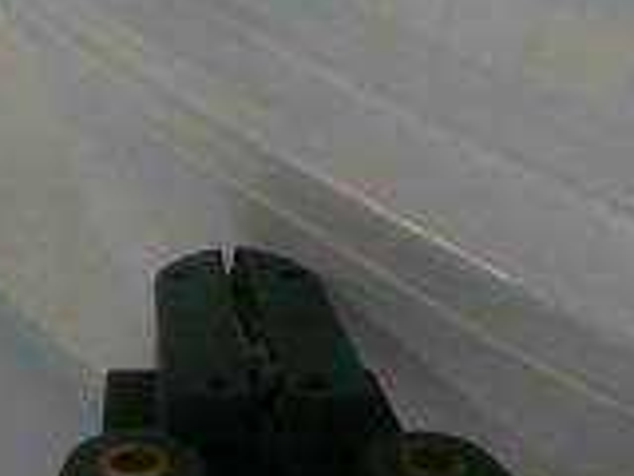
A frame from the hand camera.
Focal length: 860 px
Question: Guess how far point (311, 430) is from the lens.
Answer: 7.7 cm

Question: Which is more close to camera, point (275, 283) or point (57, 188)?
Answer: Point (275, 283)

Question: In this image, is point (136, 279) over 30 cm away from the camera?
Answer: No

